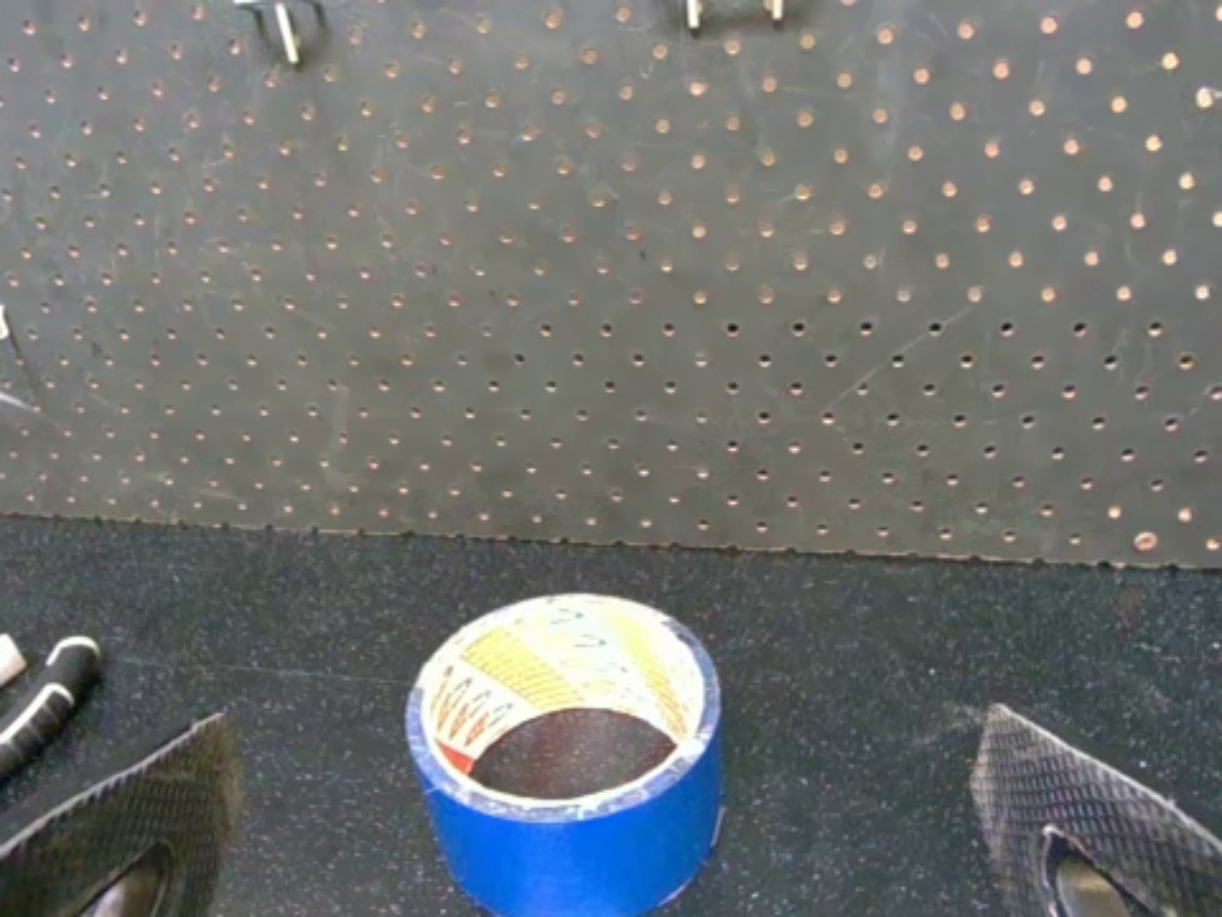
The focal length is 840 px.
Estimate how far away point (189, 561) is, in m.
0.404
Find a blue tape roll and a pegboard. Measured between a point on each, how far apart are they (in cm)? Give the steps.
Blue tape roll: pixel (596, 854), depth ≈ 21.3 cm
Pegboard: pixel (897, 276), depth ≈ 31.2 cm
Gap in the image plane ≈ 20.4 cm
Depth gap = 31.2 − 21.3 = 9.9 cm
Straight-line distance = √(gap in the image plane² + depth gap²) = √(20.4² + 9.9²) = 22.7 cm
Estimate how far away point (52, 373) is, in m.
0.407
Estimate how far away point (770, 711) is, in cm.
29.5
